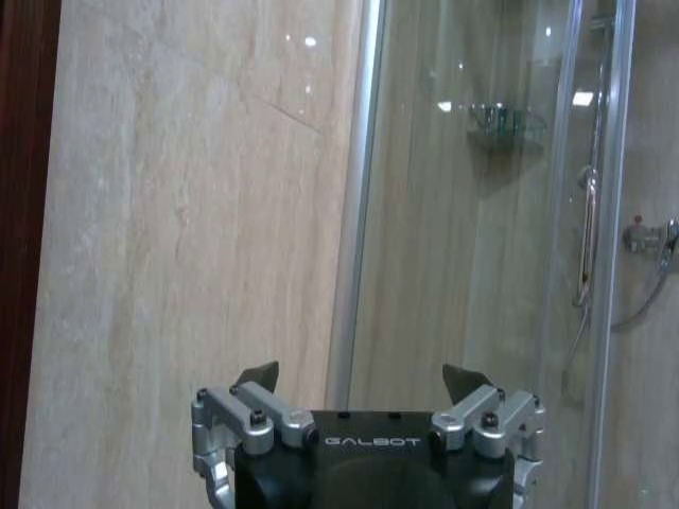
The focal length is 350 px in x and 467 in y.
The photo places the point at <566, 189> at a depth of 531 millimetres.
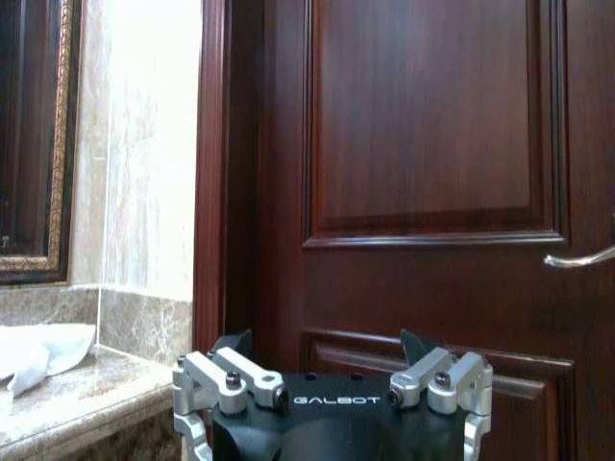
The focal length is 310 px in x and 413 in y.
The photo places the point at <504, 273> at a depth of 477 millimetres.
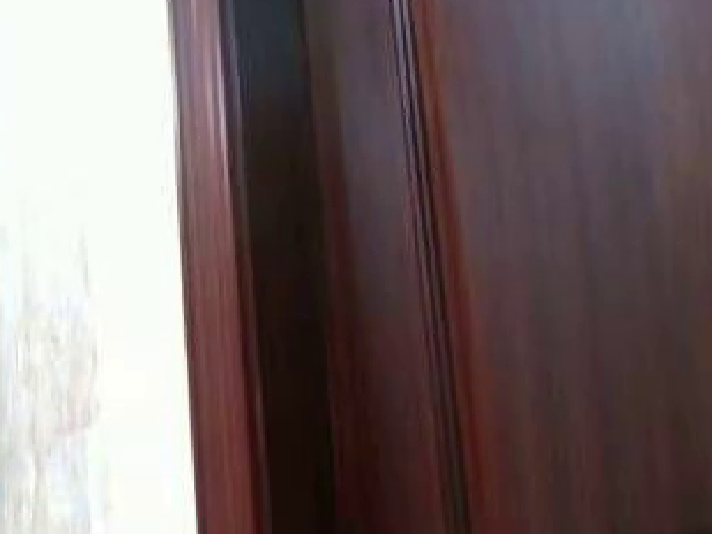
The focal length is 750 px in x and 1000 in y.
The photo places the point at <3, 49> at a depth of 1058 millimetres.
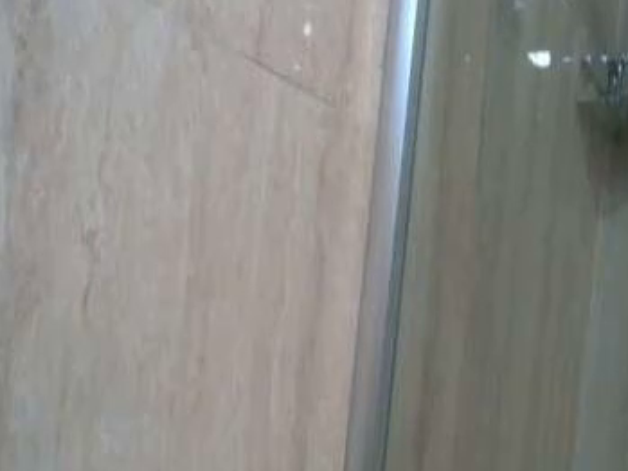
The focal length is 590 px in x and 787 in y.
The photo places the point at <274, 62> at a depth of 646 millimetres.
